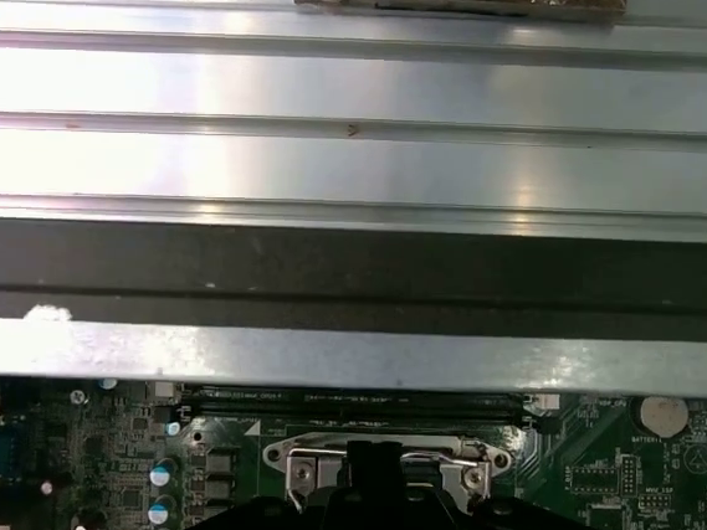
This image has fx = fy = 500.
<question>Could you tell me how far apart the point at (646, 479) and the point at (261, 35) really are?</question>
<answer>Around 26.3 centimetres.</answer>
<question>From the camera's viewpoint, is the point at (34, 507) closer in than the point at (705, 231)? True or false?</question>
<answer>True.</answer>
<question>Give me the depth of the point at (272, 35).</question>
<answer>Around 23.7 centimetres.</answer>
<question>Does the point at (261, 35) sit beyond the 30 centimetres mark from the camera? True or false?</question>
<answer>False.</answer>
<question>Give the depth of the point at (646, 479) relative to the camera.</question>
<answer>Around 20.6 centimetres.</answer>
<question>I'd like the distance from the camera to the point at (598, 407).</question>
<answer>Around 20.7 centimetres.</answer>
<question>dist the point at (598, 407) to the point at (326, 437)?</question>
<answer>Around 11.5 centimetres.</answer>
